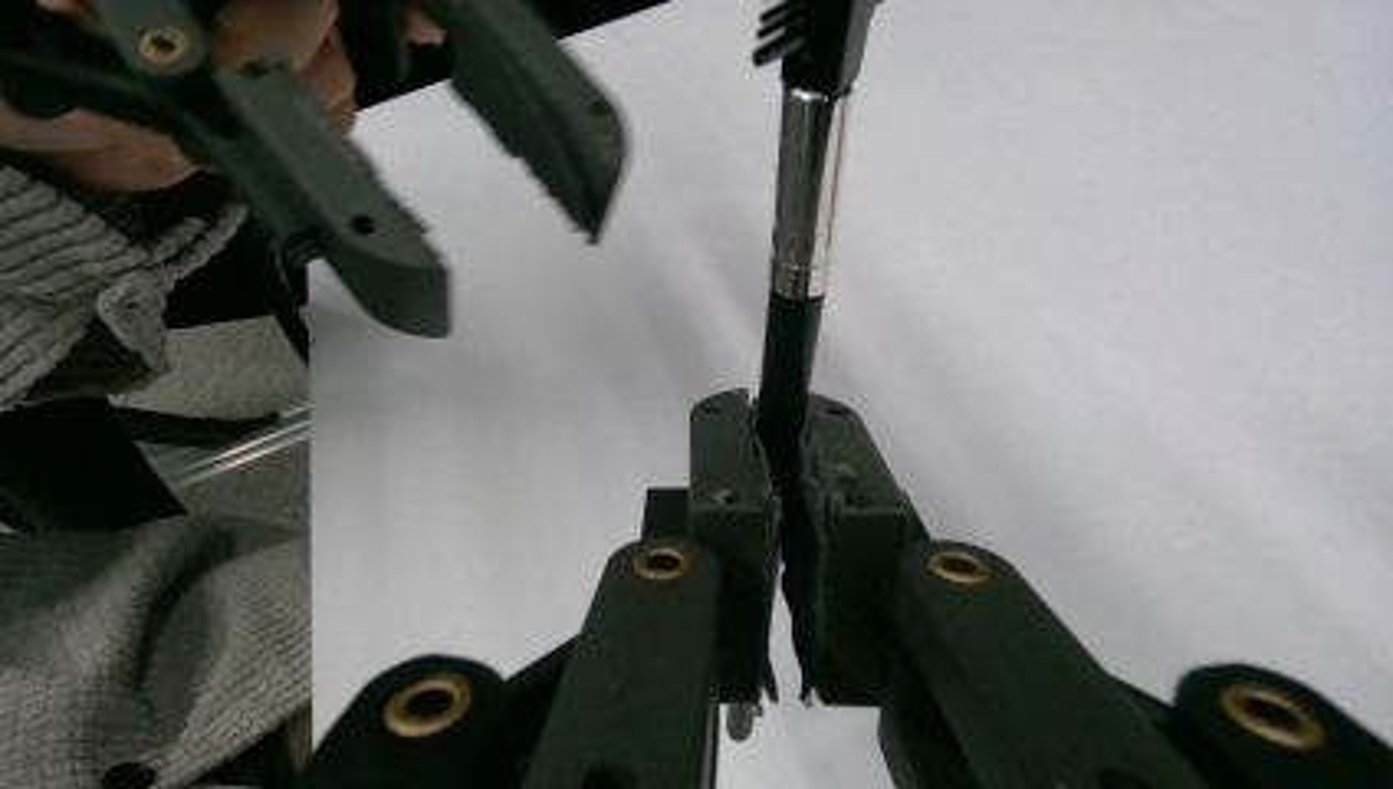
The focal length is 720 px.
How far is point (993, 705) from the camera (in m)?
0.05
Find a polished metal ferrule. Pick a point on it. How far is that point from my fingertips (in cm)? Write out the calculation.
Where the fingertips would meet: at (751, 435), depth ≈ 11.2 cm
Polished metal ferrule: at (816, 113), depth ≈ 6.9 cm
Forward = object depth − fingertip depth = 6.9 − 11.2 = -4.3 cm
Right of the fingertips ≈ 0.3 cm
Down from the fingertips ≈ -3.4 cm
Distance = √(forward² + right² + down²) = √((-4.3)² + 0.3² + (-3.4)²) = 5.5 cm
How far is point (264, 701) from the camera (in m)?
0.31
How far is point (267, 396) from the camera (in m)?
1.33
